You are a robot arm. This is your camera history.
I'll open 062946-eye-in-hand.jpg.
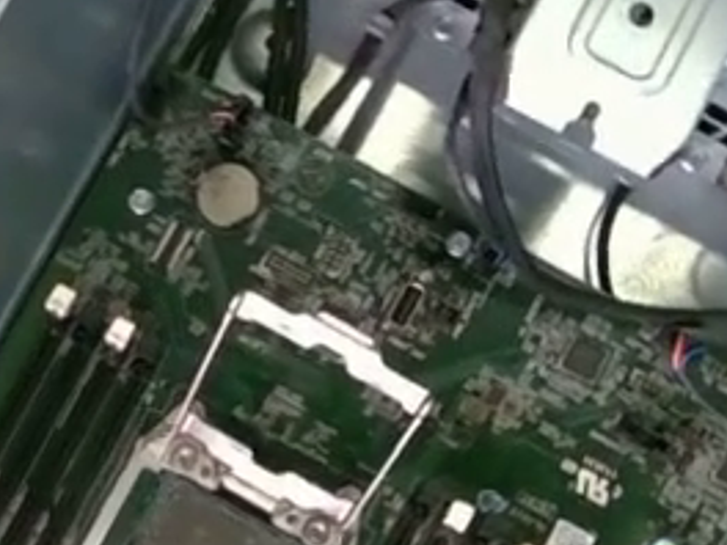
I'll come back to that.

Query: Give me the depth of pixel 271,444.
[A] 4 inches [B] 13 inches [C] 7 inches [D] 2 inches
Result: [B] 13 inches
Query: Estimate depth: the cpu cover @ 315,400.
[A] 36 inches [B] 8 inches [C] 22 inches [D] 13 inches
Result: [D] 13 inches
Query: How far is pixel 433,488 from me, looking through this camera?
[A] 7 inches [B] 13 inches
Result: [B] 13 inches
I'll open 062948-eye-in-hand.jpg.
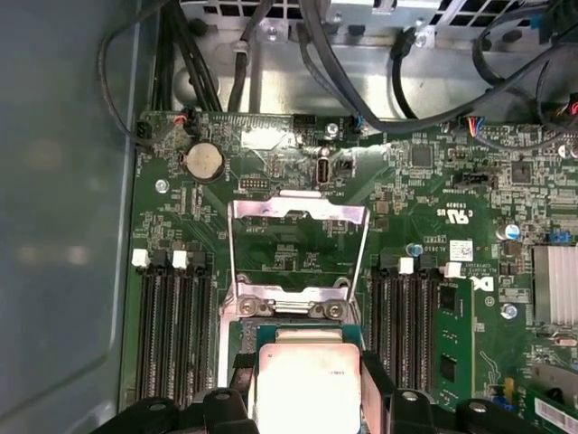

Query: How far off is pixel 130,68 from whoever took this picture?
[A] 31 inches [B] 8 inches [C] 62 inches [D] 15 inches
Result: [B] 8 inches
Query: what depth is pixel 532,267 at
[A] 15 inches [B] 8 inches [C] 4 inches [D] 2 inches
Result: [B] 8 inches
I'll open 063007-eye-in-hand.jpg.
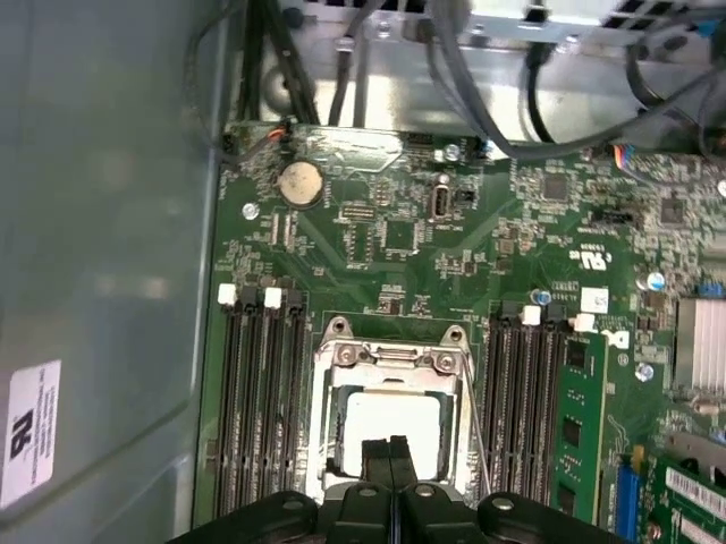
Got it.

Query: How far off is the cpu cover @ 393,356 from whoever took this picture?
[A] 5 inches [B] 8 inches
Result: [B] 8 inches
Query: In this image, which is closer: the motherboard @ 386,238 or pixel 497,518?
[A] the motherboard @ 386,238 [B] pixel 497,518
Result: [B] pixel 497,518
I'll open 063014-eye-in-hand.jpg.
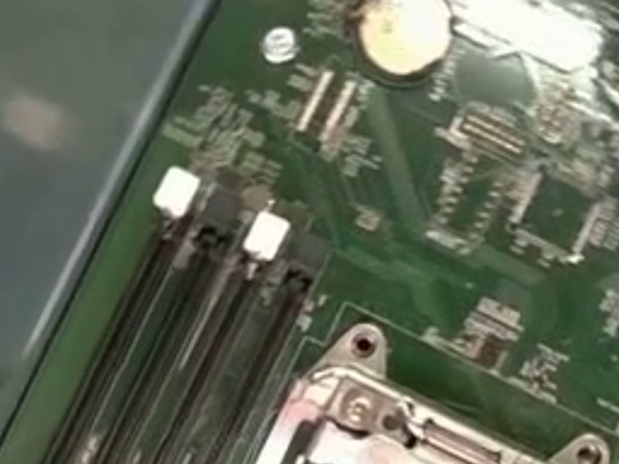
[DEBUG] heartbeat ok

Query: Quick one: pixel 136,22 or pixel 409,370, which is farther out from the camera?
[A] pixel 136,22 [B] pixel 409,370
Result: [B] pixel 409,370
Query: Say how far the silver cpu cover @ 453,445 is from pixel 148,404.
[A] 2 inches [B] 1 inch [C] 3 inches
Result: [C] 3 inches
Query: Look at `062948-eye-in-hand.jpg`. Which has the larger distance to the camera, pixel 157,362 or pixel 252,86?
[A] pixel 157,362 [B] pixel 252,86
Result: [B] pixel 252,86
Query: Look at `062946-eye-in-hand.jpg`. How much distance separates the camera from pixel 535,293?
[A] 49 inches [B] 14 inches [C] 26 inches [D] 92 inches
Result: [B] 14 inches
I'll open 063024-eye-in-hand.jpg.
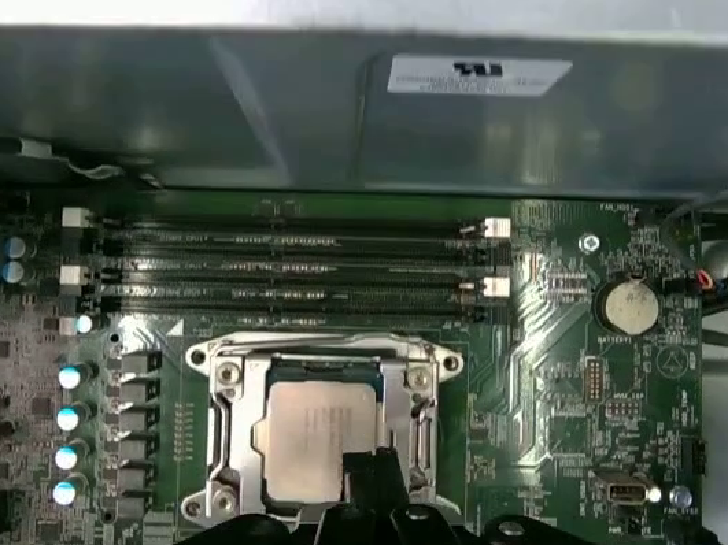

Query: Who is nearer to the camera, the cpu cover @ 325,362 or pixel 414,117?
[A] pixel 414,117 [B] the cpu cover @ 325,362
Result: [A] pixel 414,117
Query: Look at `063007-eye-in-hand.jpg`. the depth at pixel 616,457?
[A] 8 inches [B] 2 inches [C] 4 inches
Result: [A] 8 inches
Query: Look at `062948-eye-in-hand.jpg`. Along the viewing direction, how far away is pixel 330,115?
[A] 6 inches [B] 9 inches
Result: [B] 9 inches
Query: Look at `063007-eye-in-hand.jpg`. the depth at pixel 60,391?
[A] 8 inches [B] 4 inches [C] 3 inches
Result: [B] 4 inches
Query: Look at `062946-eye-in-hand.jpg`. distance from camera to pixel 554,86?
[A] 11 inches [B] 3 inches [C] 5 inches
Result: [A] 11 inches
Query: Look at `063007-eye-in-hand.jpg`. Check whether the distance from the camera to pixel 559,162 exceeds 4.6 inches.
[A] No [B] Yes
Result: [B] Yes
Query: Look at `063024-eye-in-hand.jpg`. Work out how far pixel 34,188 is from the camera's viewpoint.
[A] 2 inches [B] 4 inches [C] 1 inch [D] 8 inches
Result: [D] 8 inches
